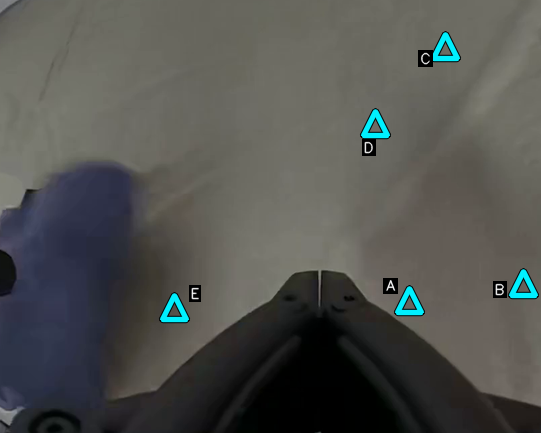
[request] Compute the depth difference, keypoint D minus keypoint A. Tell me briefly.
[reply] 5.0 cm farther.
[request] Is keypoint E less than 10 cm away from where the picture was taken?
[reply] nope
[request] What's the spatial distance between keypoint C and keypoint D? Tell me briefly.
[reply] Estimated: 8.9 cm.
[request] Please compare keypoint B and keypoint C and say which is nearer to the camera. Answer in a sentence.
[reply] It looks like keypoint B is nearer.
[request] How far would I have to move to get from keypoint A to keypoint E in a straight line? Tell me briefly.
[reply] Just about 16.3 cm.
